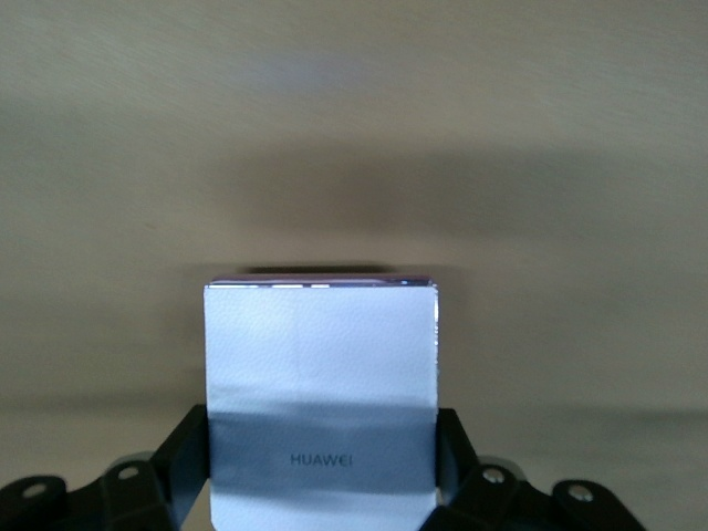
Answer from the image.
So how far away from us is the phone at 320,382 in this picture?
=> 13 cm.
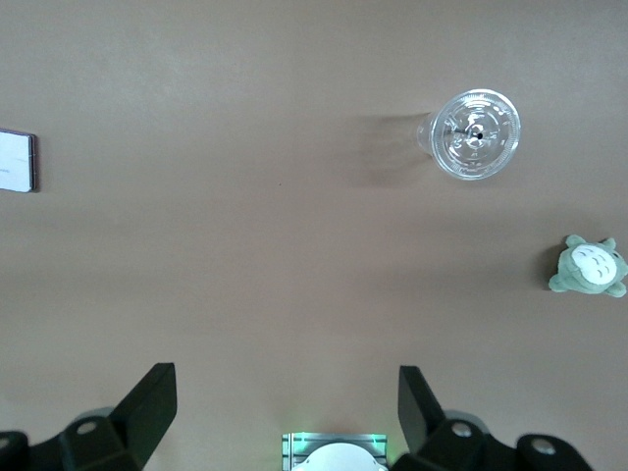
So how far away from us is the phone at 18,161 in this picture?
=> 55 cm.
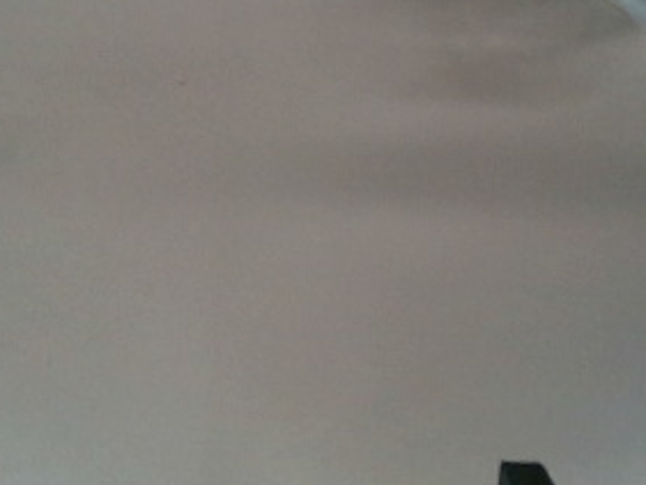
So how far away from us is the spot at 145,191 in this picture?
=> 47 cm.
